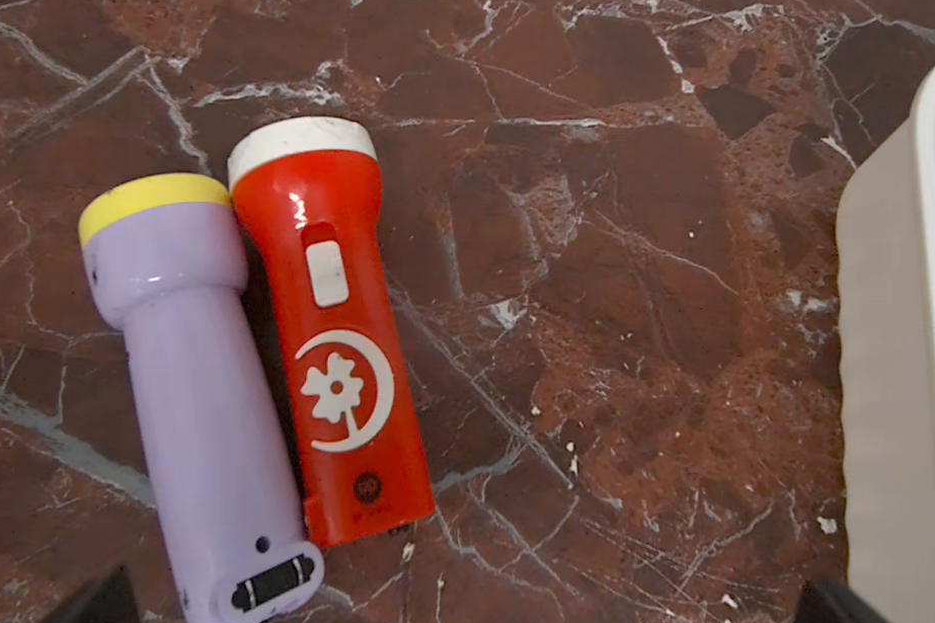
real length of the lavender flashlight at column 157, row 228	117 millimetres
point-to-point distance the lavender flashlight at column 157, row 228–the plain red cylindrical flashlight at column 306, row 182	44 millimetres
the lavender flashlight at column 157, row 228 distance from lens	196 millimetres
